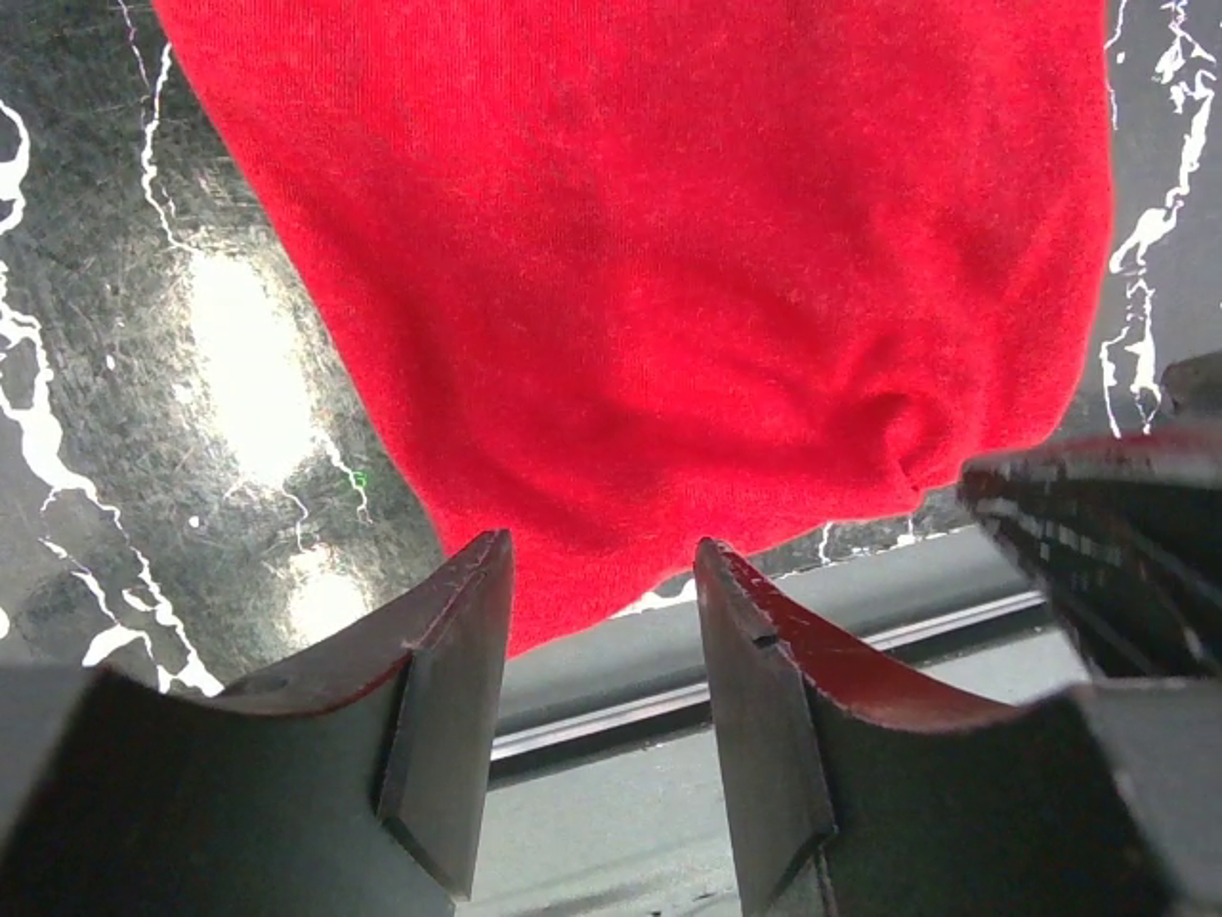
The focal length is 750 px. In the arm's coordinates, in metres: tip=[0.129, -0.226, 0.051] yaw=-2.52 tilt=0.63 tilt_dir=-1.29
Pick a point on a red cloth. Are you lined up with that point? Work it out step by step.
Red cloth: pixel (669, 272)
Spot straight below the gripper: (590, 537)
Offset right in the image ~ 0.019 m
Offset up in the image ~ 0.055 m
Image right, in the arm's axes = (cos(yaw), sin(yaw)) = (cos(-2.52), sin(-2.52)) = (-0.813, -0.582)
Image up, in the arm's axes = (-sin(yaw), cos(yaw)) = (0.582, -0.813)
Move = offset right * image right + offset up * image up = 0.019 * (-0.813, -0.582) + 0.055 * (0.582, -0.813) = (0.017, -0.056) m
New position = tip + move = (0.129, -0.226) + (0.017, -0.056) = (0.146, -0.282) m
Length of the move = sqrt(0.017**2 + (-0.056)**2) = 0.059 m
Lined up (within 0.02 m)? 0.059 >= 0.02, so no
